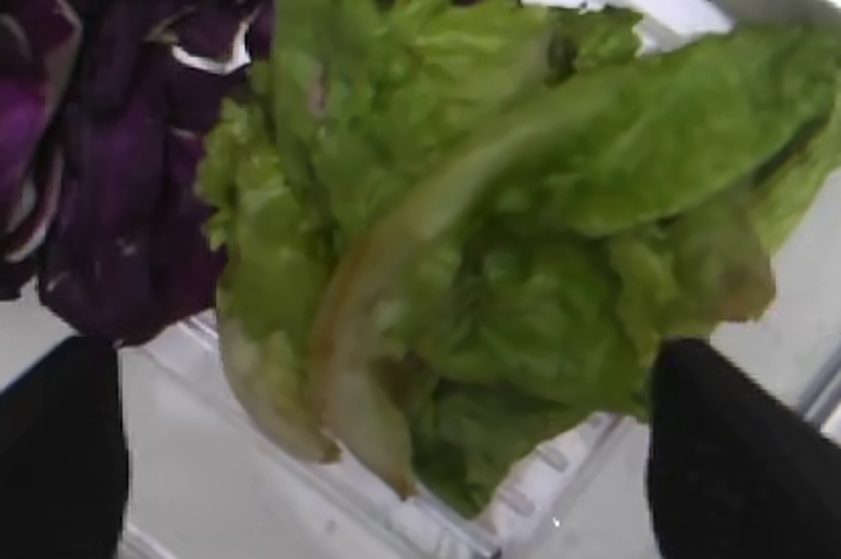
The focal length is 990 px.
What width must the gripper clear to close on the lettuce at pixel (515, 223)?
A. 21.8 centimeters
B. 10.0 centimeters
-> B
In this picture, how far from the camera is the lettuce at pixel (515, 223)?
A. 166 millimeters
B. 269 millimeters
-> A
